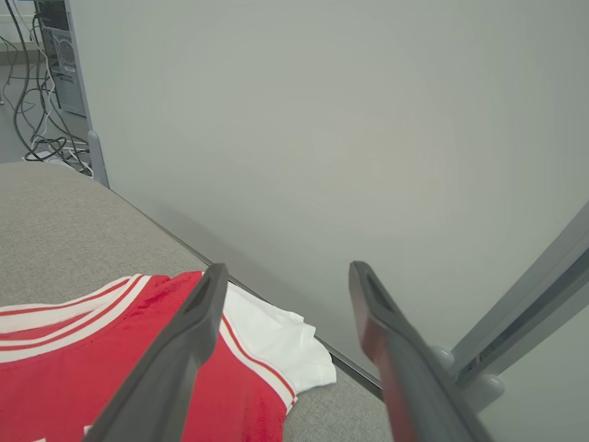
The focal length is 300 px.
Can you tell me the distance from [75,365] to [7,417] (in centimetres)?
4.6

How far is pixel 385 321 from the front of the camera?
0.08 meters

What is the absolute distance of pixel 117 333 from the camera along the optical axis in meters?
0.23

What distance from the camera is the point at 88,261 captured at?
289mm

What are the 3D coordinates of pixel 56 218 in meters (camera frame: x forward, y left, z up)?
(0.334, 0.272, 0.004)

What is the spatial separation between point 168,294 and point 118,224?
0.438ft

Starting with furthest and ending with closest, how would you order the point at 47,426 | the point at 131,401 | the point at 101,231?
the point at 101,231, the point at 47,426, the point at 131,401

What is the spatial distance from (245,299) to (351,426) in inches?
5.71

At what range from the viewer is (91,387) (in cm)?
19.4

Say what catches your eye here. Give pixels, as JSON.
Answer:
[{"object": "slanting grey metal post", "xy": [567, 258]}, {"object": "pale grey wall panel", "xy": [383, 122]}]

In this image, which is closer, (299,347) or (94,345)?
(94,345)

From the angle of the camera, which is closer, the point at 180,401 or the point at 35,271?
the point at 180,401

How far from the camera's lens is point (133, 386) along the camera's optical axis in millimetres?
57

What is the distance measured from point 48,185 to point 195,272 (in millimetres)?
263

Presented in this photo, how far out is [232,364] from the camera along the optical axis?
23.5 cm

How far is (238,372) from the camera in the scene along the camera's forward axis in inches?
9.07

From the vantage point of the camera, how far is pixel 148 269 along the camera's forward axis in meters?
0.30

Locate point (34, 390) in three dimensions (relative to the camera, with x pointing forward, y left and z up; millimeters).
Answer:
(184, 175, -114)
